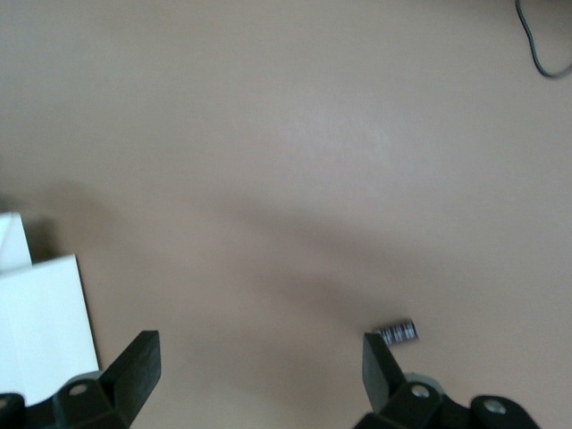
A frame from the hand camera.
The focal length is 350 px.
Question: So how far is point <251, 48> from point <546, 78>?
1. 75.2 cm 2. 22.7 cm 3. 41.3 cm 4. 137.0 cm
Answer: 3

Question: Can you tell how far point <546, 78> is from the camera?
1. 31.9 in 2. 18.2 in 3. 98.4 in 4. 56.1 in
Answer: 2

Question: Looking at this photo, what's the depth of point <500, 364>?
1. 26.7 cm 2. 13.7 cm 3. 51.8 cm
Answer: 3

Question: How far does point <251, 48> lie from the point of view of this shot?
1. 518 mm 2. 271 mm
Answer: 1

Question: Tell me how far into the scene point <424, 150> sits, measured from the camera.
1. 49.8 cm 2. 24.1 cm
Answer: 1

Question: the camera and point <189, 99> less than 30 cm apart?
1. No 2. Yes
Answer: 1

